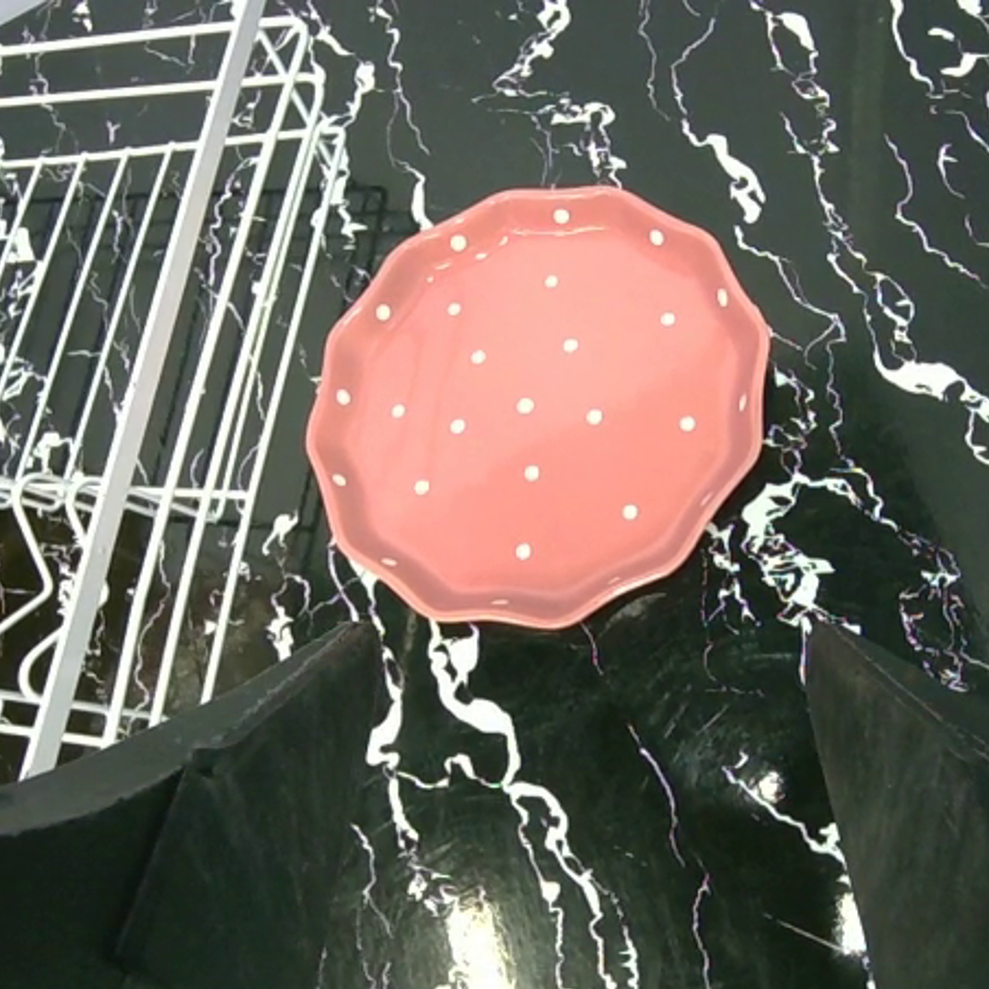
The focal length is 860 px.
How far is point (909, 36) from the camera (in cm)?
38.4
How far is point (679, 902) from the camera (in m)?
0.308
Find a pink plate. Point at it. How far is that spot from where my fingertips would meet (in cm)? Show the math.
Where the fingertips would meet: pixel (589, 646), depth ≈ 14.9 cm
Pink plate: pixel (534, 425), depth ≈ 36.2 cm
Forward = object depth − fingertip depth = 36.2 − 14.9 = 21.3 cm
Right of the fingertips ≈ -2.5 cm
Down from the fingertips ≈ -6.5 cm
Distance = √(forward² + right² + down²) = √(21.3² + (-2.5)² + (-6.5)²) = 22.4 cm
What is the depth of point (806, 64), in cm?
39.3
